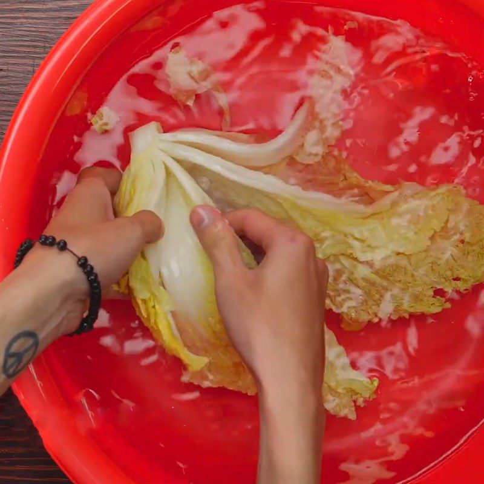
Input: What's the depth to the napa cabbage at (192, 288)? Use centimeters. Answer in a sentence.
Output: The napa cabbage at (192, 288) lies at roughly 67.3 cm from the camera.
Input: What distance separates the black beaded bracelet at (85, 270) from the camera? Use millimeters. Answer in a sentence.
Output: The range from the camera to the black beaded bracelet at (85, 270) is 610 mm.
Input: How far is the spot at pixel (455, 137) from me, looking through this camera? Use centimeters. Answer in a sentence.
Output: The camera is separated from the spot at pixel (455, 137) by 73.6 cm.
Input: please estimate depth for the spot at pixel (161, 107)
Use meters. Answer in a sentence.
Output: In this image, the depth of the spot at pixel (161, 107) is roughly 0.731 m.
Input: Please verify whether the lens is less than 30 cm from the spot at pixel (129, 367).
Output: no
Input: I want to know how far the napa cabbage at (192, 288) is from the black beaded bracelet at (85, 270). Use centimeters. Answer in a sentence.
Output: The Euclidean distance from the napa cabbage at (192, 288) to the black beaded bracelet at (85, 270) measures 10.3 cm.
